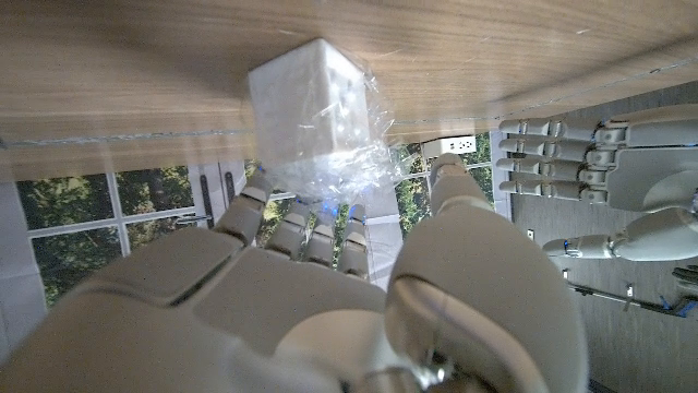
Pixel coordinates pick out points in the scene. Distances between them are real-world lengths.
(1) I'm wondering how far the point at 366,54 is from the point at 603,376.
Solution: The distance from the point at 603,376 to the point at 366,54 is 237.8 centimeters.
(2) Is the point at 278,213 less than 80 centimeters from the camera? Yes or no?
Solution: Yes
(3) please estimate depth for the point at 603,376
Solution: From the lens, the point at 603,376 is about 154.3 centimeters away.
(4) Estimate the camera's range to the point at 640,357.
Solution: Measured from the camera, the point at 640,357 is 137.0 centimeters away.
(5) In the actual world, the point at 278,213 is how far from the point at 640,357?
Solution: The estimated distance from the point at 640,357 to the point at 278,213 is 211.6 centimeters.
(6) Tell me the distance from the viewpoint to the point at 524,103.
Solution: The point at 524,103 lies at roughly 31.7 centimeters from the camera.
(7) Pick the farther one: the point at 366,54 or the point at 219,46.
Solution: Of the point at 366,54 and the point at 219,46, the one farther from the camera is the point at 366,54.
